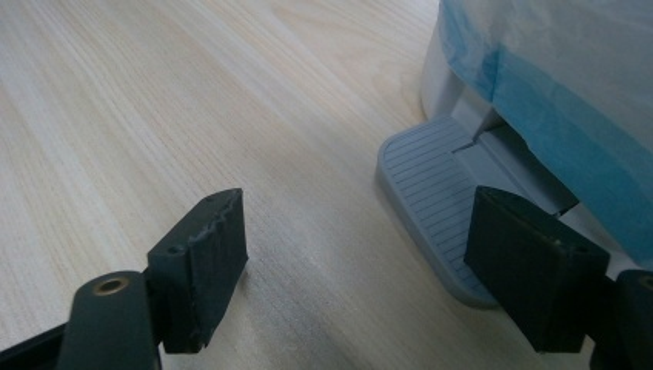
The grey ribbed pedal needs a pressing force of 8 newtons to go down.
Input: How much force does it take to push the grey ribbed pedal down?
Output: It takes 8 newtons to push it down.
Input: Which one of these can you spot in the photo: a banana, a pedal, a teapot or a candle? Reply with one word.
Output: Pedal
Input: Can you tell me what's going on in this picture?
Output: Two dark gripper fingers are held over a light wood-grain surface, next to a grey ribbed pedal on a pale object partly covered by a white and blue bag-like sheet.
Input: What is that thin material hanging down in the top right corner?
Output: A white and blue bag-like sheet
Input: How far is the grey ribbed foot pedal near (431, 188) from where the picture was taken (centimeters)? Just the number.
Output: 11.7
